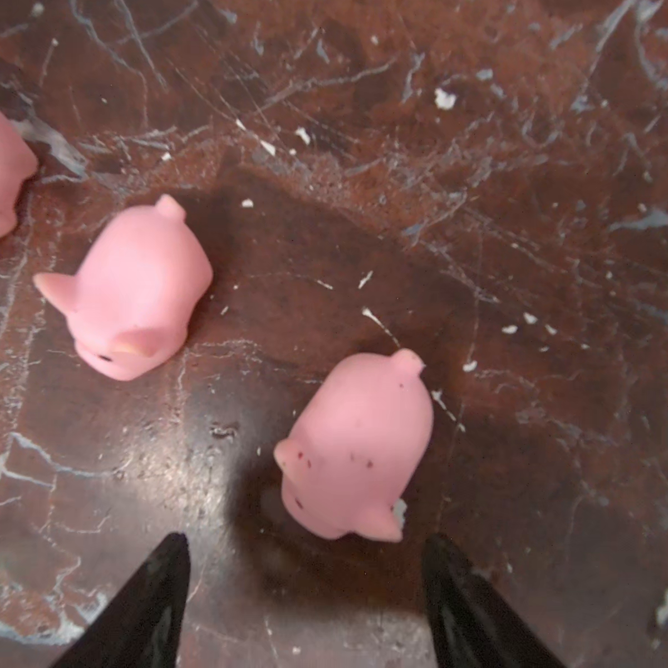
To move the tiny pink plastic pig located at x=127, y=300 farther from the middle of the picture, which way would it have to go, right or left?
left
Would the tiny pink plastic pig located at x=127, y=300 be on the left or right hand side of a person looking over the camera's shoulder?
left
